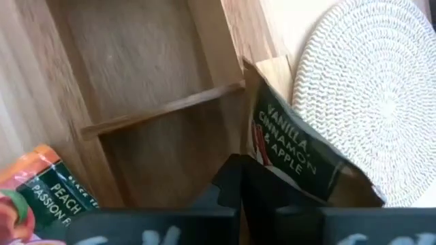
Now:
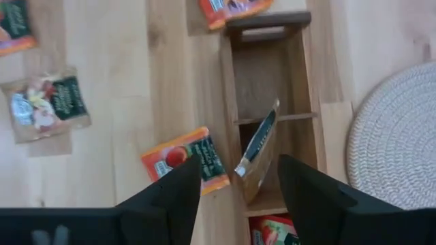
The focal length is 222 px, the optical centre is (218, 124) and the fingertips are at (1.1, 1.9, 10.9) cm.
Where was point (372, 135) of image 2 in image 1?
[318, 97]
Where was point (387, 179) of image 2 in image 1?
[342, 150]
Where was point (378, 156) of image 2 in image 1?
[328, 124]
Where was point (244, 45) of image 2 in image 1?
out of view
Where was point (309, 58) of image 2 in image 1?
out of view
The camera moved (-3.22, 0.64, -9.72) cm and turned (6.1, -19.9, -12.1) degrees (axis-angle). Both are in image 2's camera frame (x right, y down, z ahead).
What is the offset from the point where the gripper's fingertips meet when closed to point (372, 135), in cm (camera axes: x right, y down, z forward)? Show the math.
In image 1: (318, 97)
Lens distortion: small
With the camera's turn undone = (318, 97) rotated by (-6.1, 19.9, 12.1) degrees = (435, 154)
Shift in x = 435 − 372 = 63 px
Pixels from centre = 435 − 218 = 217 px
Depth = (focal length × move right − pixels from centre × move ahead) / shift = (222 × (-3.22) − 217 × (-9.72)) / 63 = (-714.84 − (-2109.24)) / 63 = 1394.4 / 63 = 22.1 cm
Right of the camera ≈ 15.5 cm
Down from the camera ≈ 1.1 cm
From the fingertips = (right, down, depth) − fingertips = (15.5, 1.1, 22.1) − (1.1, 1.9, 10.9) = (14.4, -0.8, 11.2) cm
Is that point where the fingertips would close? no
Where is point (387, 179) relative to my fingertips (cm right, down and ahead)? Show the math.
In image 1: (342, 150)
Lens distortion: small
With the camera's turn undone = (342, 150) rotated by (-6.1, 19.9, 12.1) degrees = (464, 232)
Shift in x = 464 − 387 = 77 px
Pixels from centre = 464 − 218 = 246 px
Depth = (focal length × move right − pixels from centre × move ahead) / shift = (222 × (-3.22) − 246 × (-9.72)) / 77 = (-714.84 − (-2391.12)) / 77 = 1676.28 / 77 = 21.8 cm
Right of the camera ≈ 16.9 cm
Down from the camera ≈ 5.5 cm
From the fingertips = (right, down, depth) − fingertips = (16.9, 5.5, 21.8) − (1.1, 1.9, 10.9) = (15.8, 3.6, 10.9) cm
Is that point where the fingertips would close? no
